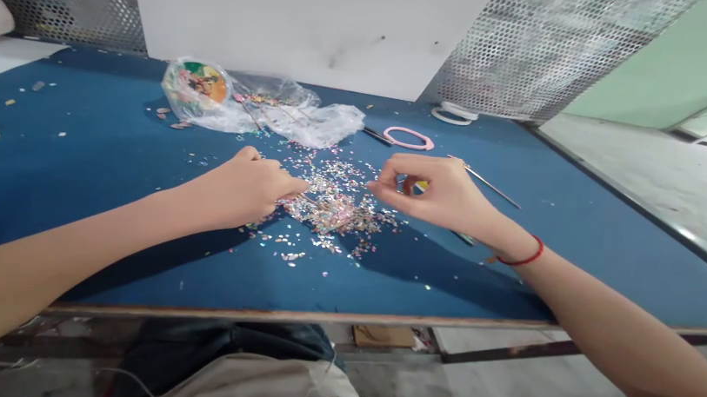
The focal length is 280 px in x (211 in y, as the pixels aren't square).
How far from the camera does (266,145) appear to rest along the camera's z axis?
37.2 centimetres

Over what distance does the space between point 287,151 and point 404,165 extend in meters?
0.183

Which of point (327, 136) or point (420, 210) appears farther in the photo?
point (327, 136)

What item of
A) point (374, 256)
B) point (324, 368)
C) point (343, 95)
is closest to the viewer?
point (374, 256)

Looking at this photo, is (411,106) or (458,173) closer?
(458,173)

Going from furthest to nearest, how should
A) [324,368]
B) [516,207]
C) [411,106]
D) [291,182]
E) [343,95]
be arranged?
[411,106] → [343,95] → [516,207] → [324,368] → [291,182]

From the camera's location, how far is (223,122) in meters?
0.370

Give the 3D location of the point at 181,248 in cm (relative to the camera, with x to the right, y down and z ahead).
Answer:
(-14.9, 5.9, 22.2)

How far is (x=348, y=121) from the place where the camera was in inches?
16.32

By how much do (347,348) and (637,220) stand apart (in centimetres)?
91.7

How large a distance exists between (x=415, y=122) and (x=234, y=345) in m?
0.605

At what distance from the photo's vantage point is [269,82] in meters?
0.507

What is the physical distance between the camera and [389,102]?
0.639 meters

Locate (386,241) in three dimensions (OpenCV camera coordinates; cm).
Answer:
(3.1, 5.9, 31.4)

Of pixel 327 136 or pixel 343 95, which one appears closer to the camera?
pixel 327 136

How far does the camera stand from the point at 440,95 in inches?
28.06

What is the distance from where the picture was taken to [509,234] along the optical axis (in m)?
0.276

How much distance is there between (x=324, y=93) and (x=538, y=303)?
1.865 ft

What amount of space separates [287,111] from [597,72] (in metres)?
0.749

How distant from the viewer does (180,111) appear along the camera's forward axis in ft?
1.095

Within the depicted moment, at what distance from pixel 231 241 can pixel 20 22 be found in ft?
2.382

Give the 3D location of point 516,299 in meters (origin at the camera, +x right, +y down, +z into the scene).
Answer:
(0.150, 0.126, 0.321)

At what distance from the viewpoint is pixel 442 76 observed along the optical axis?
0.657 m
